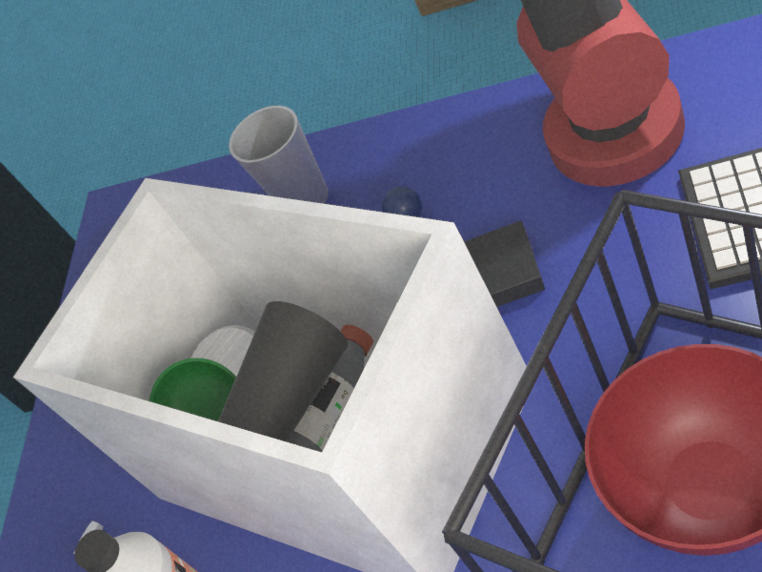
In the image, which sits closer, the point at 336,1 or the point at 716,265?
the point at 716,265

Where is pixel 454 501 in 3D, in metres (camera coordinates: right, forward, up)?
(0.057, 0.824, -0.165)

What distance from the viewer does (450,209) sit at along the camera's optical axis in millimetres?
1067

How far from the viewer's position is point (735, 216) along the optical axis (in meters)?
0.74

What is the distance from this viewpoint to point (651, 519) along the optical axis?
79.1cm

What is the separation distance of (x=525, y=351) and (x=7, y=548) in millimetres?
525

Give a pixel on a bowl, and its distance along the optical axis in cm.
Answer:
(683, 449), 82.6 cm

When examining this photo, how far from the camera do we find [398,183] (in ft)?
3.66

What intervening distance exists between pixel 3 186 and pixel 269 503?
1.85 metres

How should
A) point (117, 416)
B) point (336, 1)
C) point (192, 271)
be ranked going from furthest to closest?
point (336, 1), point (192, 271), point (117, 416)

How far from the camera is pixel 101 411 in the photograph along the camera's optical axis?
0.80m

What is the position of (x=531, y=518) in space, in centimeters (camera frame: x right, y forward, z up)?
(11.8, 84.4, -18.2)

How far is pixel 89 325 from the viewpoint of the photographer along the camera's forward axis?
868mm

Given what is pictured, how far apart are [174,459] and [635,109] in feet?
1.62

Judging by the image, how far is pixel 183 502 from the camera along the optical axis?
957 millimetres

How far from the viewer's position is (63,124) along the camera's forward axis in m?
3.04

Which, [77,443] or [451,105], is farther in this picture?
[451,105]

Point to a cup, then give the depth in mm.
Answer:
(284, 165), 1067 mm

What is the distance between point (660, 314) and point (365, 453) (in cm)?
32.7
